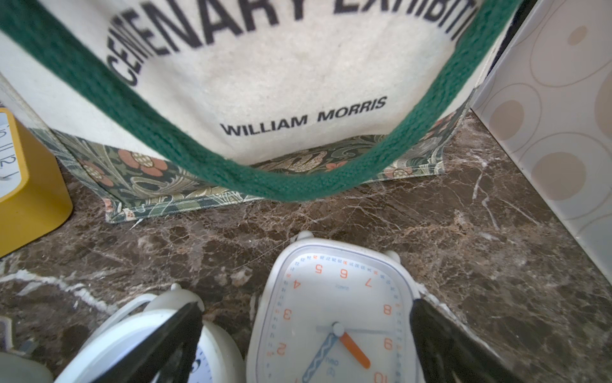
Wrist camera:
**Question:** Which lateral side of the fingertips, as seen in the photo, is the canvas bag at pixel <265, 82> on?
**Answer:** Left

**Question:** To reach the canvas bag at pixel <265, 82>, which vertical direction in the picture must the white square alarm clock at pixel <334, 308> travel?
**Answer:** Up

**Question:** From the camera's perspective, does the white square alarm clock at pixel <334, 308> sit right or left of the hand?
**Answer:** Right

